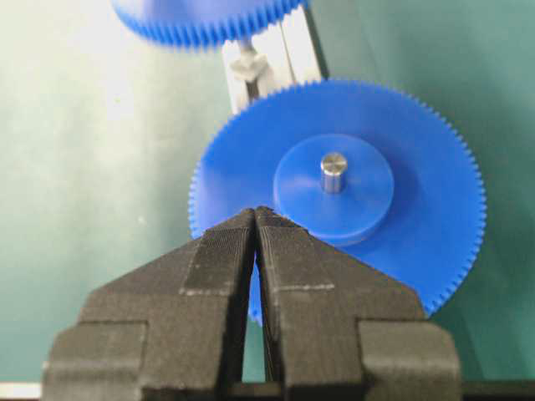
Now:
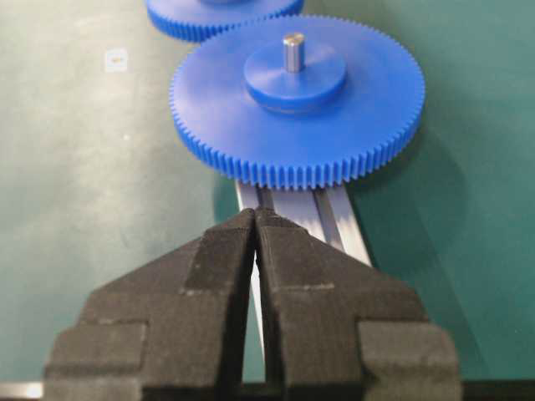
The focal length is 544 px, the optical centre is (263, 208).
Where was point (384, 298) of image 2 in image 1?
on the gripper
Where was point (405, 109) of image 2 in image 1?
[463, 244]
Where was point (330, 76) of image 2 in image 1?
[376, 201]
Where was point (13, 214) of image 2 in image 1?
[30, 329]
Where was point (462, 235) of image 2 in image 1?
[517, 367]
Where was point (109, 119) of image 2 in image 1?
[120, 191]
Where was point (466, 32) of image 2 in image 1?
[527, 56]
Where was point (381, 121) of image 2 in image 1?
[435, 262]
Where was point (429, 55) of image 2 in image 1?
[482, 94]
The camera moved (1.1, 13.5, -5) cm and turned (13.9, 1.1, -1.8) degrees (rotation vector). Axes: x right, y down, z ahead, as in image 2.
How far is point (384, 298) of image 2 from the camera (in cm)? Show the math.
Same point in image 1: it moves with the camera, so can't triangulate
Estimated depth: about 8.4 cm
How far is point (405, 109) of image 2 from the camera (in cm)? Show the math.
Same point in image 1: (463, 244)
Lens distortion: small
Corrected for the turn = (463, 244) rotated by (-13.9, -1.1, 1.8) degrees = (457, 387)
Parallax in y = 387 - 109 = 278 px
Pixels from centre = 387 - 208 = 179 px
Depth = (focal length * move down - pixels from centre * move ahead) / parallax = (544 * 13.5 - 179 * (-5)) / 278 = (7344 - (-895)) / 278 = 8239 / 278 = 29.6 cm
